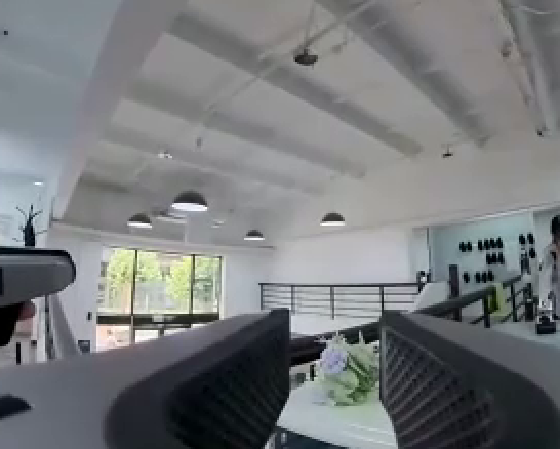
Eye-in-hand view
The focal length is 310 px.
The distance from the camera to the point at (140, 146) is 5.6 m.
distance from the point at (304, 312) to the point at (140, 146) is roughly 5.2 m
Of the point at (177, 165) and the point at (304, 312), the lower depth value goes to the point at (177, 165).
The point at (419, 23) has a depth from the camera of 2.6 m.
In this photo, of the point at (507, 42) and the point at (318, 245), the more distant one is the point at (318, 245).
